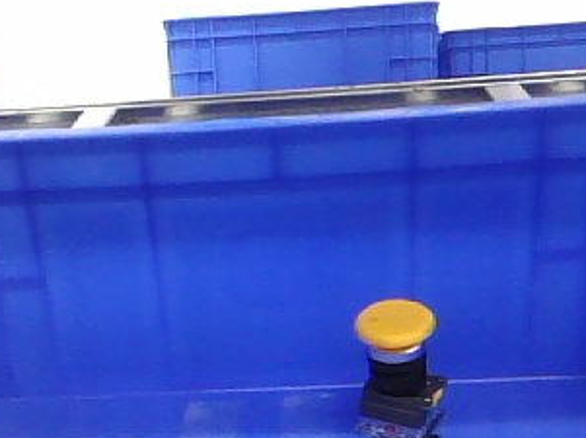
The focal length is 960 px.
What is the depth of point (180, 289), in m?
0.530
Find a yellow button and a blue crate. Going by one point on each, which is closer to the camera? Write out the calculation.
Yellow button: at (394, 322), depth: about 45.9 cm
Blue crate: at (557, 47), depth: about 181.5 cm
Compare the depths: 45.9 < 181.5
Closer: yellow button
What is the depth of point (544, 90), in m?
1.141
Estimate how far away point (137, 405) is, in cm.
55.2
